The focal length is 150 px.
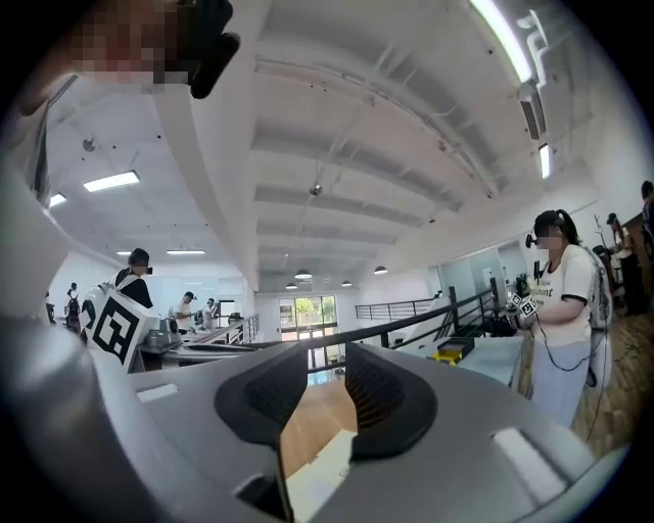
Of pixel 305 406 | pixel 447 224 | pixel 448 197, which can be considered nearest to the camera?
pixel 305 406

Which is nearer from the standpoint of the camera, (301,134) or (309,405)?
(309,405)

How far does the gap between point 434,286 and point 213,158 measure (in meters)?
7.073

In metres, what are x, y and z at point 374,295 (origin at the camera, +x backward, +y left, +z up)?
(-7.702, -2.478, -1.590)

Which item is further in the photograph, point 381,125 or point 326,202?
point 326,202

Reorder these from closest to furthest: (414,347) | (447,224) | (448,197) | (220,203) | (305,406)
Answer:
(305,406), (220,203), (414,347), (448,197), (447,224)

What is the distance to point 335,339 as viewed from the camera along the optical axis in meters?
1.075

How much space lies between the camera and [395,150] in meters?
2.234

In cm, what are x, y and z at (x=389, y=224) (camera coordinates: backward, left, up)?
(-502.0, -218.6, 140.9)

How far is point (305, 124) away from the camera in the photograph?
1748mm

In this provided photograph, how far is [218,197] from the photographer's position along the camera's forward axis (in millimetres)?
1135

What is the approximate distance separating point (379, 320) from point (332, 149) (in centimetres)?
727.8

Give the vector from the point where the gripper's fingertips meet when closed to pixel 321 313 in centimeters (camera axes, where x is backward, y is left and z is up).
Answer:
(-772.2, 25.9, -245.3)

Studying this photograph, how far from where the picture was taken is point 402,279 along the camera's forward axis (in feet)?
20.338

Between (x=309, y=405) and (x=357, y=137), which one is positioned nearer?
(x=309, y=405)

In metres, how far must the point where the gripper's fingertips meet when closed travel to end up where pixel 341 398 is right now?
0.822

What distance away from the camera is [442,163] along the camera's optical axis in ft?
7.831

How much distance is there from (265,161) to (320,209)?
1.917 meters

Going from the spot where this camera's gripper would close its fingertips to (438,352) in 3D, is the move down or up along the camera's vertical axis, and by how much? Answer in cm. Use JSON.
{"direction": "down", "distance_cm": 57.9}

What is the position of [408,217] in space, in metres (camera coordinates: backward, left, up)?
(-4.729, -2.752, 1.617)

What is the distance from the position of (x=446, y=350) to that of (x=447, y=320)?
147.90 inches

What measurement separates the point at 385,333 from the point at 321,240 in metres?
4.759

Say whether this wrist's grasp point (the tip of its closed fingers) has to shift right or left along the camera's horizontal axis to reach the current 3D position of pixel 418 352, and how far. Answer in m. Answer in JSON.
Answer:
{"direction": "right", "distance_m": 0.762}

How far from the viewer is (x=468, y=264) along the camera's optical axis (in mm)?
4522

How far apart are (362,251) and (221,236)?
19.305ft

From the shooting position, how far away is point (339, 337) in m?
1.089

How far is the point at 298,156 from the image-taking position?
7.117 feet
